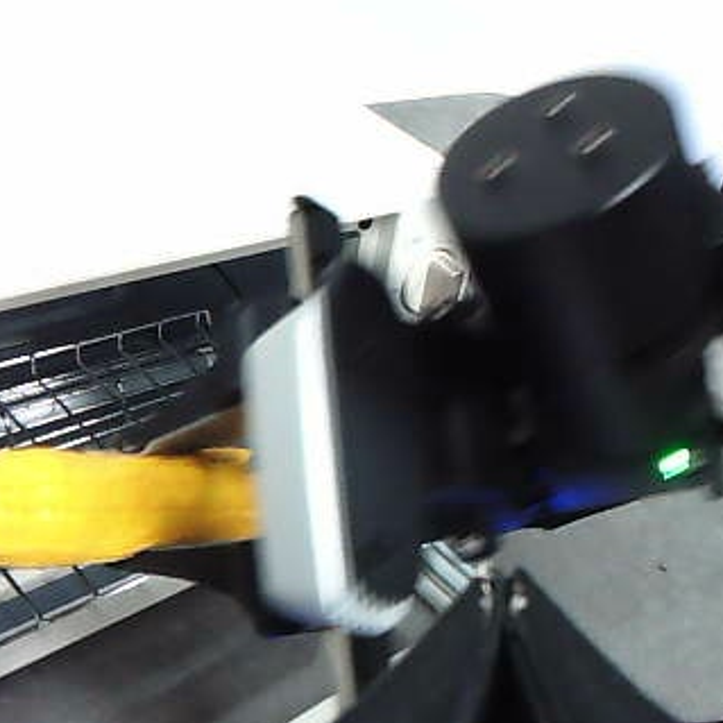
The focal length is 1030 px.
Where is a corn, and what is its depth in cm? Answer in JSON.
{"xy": [41, 504], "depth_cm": 20.1}
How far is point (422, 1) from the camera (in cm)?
111.0
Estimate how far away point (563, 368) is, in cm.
23.2
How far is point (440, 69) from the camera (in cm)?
119.1
